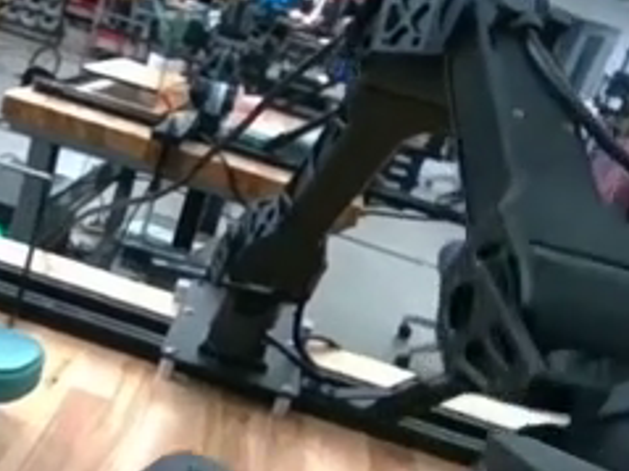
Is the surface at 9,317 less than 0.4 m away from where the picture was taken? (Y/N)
N

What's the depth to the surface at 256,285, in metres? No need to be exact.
Maybe 0.74 m.

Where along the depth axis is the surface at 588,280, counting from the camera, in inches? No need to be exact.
It's roughly 13 in from the lens.

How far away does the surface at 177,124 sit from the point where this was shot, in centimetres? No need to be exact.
Depth: 181 cm.

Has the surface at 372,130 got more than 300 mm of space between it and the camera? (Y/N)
Y

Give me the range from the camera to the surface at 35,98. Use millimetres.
It's 1762 mm away.

